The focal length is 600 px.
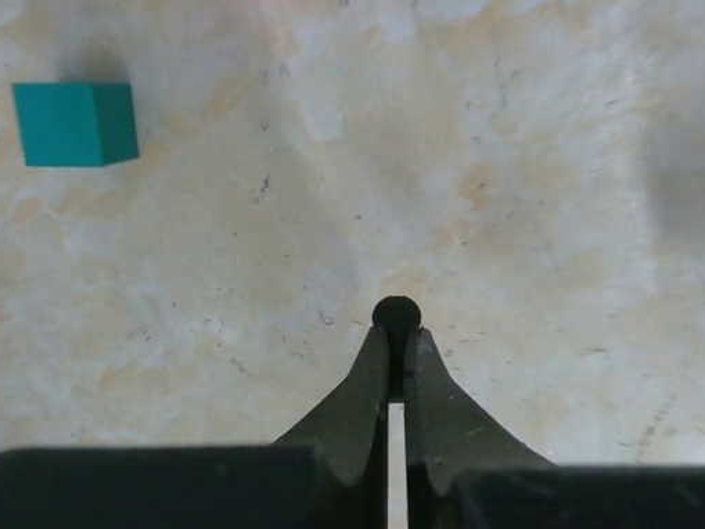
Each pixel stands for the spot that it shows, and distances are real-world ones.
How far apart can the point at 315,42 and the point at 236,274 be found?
0.085m

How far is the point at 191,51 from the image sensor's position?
19.9 centimetres

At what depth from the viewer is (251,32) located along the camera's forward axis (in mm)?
195

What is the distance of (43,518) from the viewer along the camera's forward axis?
0.106 feet

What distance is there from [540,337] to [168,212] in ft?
0.463

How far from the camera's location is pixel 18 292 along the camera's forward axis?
0.234 meters

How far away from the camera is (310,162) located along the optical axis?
205 millimetres

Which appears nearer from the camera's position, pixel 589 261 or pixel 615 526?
pixel 615 526

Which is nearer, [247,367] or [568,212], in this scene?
[568,212]

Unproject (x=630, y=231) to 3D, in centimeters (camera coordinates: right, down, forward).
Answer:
(9.6, -1.1, 19.9)

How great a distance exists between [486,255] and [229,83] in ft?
0.342

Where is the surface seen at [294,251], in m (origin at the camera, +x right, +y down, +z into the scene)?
(-0.020, -0.005, 0.216)

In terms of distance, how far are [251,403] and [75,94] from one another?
12.5 cm

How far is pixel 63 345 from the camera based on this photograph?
0.239 metres

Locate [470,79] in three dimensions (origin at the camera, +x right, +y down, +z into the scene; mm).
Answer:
(38, -60, 191)

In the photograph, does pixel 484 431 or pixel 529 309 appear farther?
pixel 529 309

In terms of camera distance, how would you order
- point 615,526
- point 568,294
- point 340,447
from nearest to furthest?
point 615,526
point 340,447
point 568,294

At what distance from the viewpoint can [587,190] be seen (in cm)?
19.6

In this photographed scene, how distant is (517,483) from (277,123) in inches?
7.15

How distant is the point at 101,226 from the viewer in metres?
0.221

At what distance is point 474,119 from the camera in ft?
0.637

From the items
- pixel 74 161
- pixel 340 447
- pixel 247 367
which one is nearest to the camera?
pixel 340 447

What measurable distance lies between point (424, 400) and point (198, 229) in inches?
5.57
